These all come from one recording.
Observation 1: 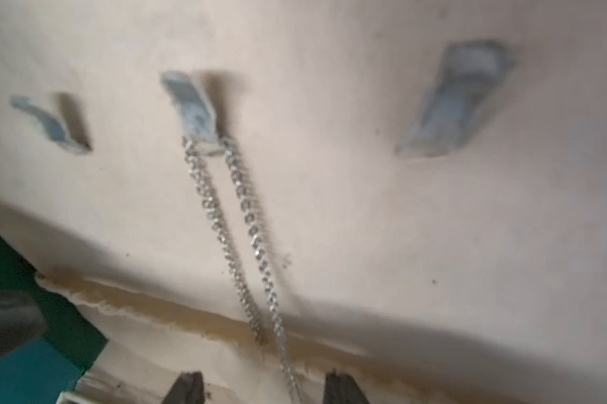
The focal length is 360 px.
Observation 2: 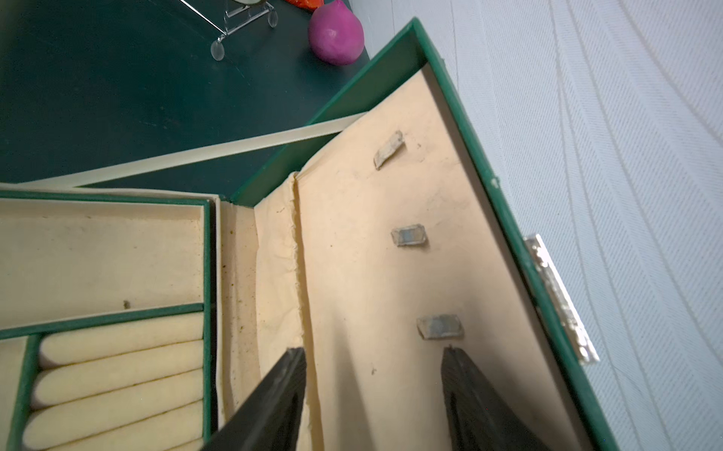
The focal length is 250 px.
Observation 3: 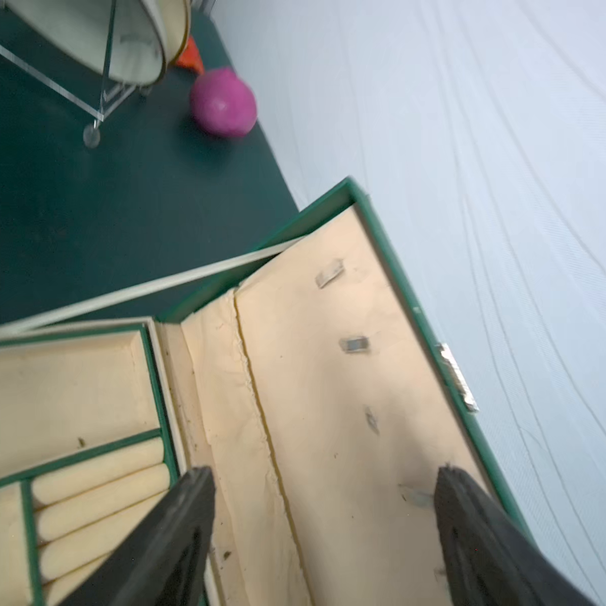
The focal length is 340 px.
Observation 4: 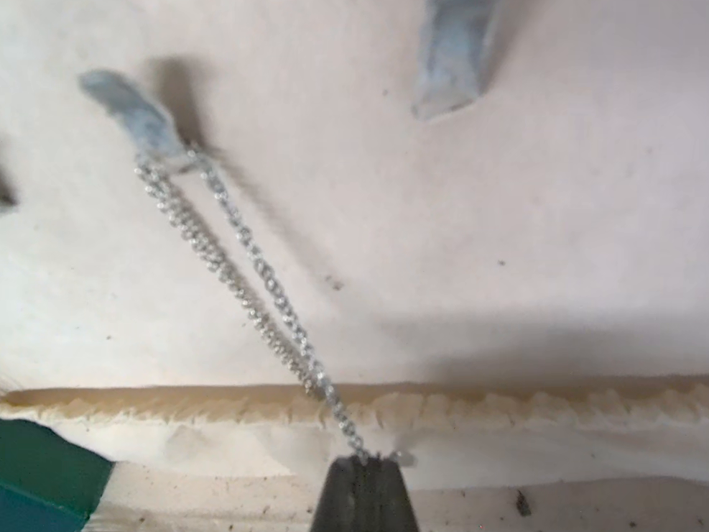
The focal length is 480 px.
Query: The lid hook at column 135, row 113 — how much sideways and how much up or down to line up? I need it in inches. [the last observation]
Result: Left 1.2 in; up 2.8 in
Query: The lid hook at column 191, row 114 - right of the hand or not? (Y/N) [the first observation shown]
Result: N
